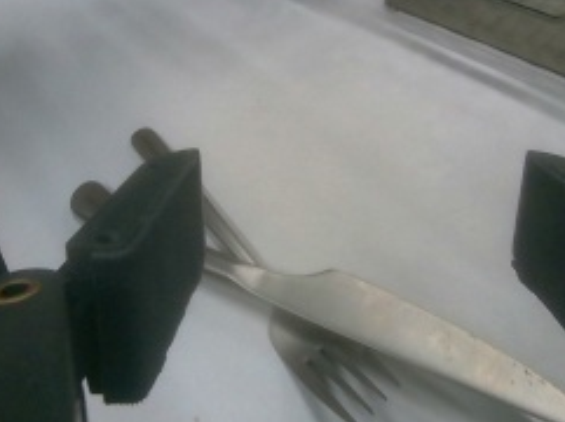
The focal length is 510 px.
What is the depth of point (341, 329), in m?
0.169
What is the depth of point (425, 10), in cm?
28.4
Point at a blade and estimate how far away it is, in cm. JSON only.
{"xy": [336, 301], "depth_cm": 17.5}
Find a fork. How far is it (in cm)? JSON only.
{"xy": [320, 355], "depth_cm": 17.5}
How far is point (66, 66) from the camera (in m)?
0.329
